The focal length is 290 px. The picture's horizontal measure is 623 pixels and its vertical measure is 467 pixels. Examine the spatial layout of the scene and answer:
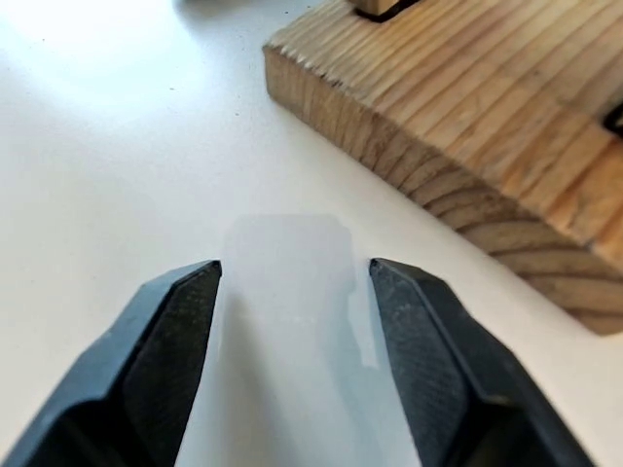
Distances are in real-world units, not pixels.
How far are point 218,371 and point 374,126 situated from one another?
0.324 ft

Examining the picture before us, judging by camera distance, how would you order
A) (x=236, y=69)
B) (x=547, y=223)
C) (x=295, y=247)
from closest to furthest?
(x=547, y=223) < (x=295, y=247) < (x=236, y=69)

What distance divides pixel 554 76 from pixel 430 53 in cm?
4.0

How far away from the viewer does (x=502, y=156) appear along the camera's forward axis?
0.087 metres

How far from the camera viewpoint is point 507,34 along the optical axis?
0.339ft

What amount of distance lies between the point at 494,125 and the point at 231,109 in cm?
11.0

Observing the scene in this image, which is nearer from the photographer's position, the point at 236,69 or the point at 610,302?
the point at 610,302

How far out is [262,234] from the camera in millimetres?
114

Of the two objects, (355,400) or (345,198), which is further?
(345,198)

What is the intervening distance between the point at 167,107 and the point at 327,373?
14.2 centimetres

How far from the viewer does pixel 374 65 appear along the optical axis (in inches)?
4.22

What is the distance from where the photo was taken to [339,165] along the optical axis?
0.409ft

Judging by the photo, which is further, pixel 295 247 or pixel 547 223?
pixel 295 247

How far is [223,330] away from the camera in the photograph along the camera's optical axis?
101 mm

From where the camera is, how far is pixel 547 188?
0.266 feet

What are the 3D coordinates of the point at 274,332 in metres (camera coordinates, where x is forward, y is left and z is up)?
(0.099, 0.011, -0.028)

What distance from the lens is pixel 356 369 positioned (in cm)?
9.2

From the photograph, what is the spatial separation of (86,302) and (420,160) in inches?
5.02

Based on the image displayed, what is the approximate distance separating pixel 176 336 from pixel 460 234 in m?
0.097

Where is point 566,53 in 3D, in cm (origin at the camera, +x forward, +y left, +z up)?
(9.7, -8.6, 6.5)

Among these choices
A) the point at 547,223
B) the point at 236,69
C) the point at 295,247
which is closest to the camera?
the point at 547,223

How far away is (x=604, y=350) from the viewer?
0.089 meters

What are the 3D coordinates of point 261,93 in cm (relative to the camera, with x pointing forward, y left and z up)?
(14.4, 2.2, 7.6)
